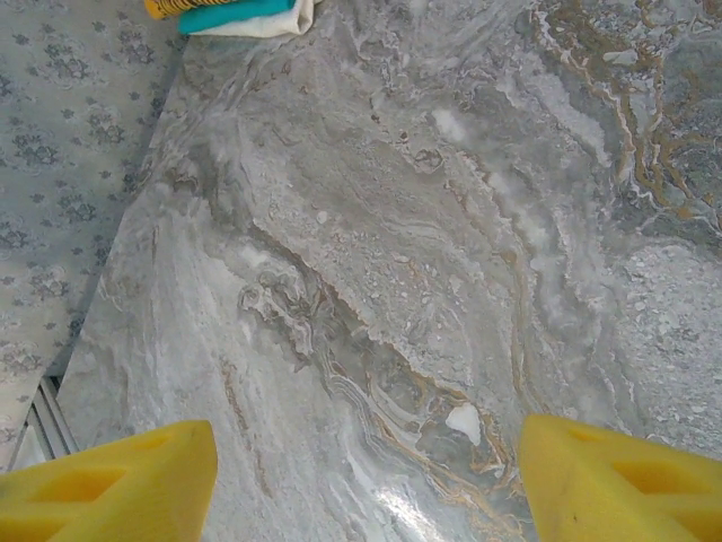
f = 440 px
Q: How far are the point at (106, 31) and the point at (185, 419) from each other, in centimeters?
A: Around 49.7 centimeters
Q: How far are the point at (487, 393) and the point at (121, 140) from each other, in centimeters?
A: Around 60.5 centimeters
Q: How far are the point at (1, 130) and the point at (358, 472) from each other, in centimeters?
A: Around 57.1 centimeters
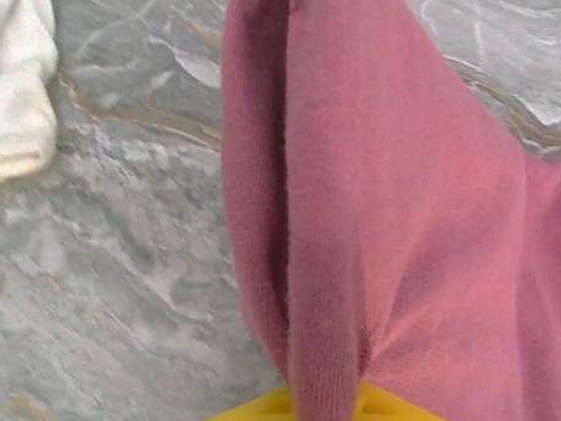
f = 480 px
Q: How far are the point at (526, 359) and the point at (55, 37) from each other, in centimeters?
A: Around 23.8 centimeters
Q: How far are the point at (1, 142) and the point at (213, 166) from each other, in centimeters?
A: Around 7.9 centimeters
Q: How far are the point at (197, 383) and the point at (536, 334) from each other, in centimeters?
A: Around 13.1 centimeters
